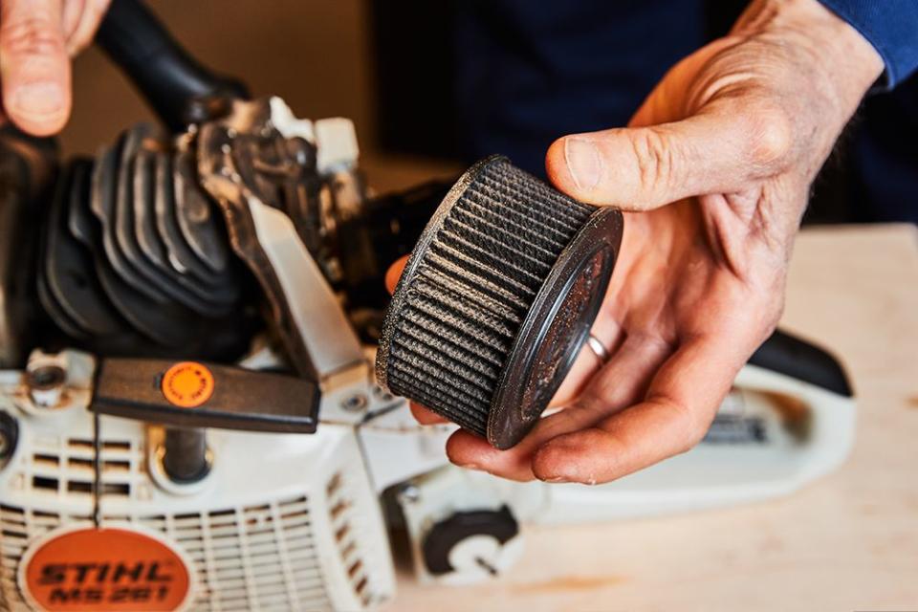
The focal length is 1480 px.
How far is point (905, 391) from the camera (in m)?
0.663
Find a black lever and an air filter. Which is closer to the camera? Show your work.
Black lever: pixel (205, 395), depth ≈ 47.0 cm
Air filter: pixel (496, 299), depth ≈ 42.6 cm
Compare the depths: 42.6 < 47.0
Answer: air filter
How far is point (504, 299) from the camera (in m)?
0.425
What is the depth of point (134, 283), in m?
0.508
